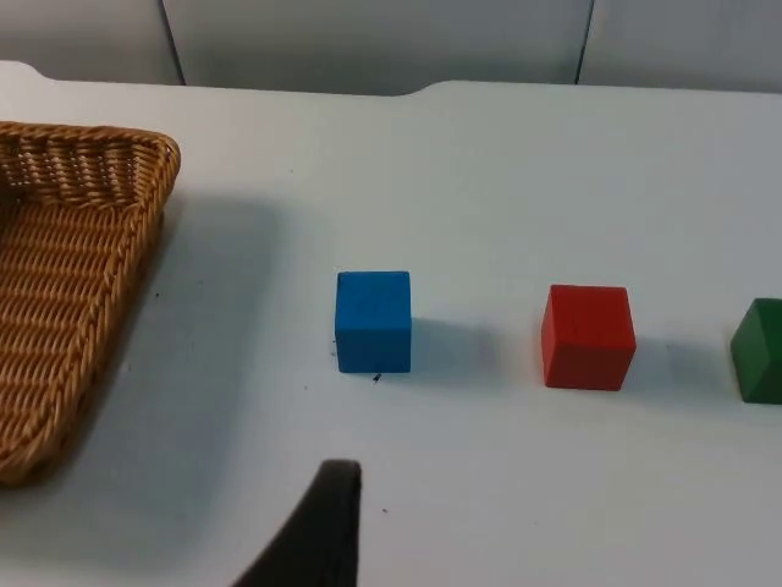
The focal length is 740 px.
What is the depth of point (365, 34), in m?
0.73
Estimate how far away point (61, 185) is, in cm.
59.4
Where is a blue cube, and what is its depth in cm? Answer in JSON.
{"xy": [373, 321], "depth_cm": 46.9}
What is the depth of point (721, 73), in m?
0.71
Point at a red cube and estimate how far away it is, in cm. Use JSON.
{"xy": [588, 336], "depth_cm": 46.2}
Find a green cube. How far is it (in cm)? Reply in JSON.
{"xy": [759, 351], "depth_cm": 46.5}
